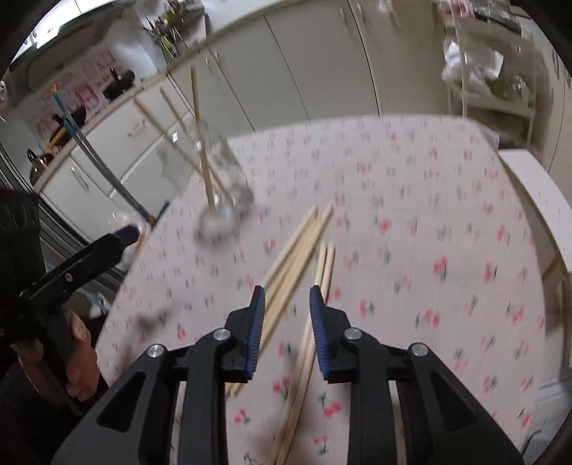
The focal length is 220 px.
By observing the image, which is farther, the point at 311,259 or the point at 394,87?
the point at 394,87

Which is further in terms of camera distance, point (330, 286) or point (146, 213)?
point (146, 213)

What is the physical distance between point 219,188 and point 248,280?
0.118m

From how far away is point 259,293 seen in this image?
0.111 meters

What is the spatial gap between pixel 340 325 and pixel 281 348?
84mm

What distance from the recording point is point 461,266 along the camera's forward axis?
0.428ft

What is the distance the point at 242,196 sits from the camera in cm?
26.8

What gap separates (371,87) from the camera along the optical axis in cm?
75.6

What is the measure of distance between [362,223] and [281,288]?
3.62 inches

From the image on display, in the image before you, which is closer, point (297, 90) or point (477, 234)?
point (477, 234)

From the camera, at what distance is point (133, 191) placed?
953mm

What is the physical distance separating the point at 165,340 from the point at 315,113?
1140mm

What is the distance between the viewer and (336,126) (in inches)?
12.01

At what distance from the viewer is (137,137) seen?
0.902 m

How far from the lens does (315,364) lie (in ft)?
0.445

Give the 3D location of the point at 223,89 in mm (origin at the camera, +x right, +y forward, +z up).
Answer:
(-362, 1002, 852)

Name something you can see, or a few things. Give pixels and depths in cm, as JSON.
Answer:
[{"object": "cherry-print tablecloth", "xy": [411, 222], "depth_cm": 17.1}]

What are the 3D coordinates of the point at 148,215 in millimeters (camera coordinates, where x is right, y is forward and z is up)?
(-607, 822, 105)
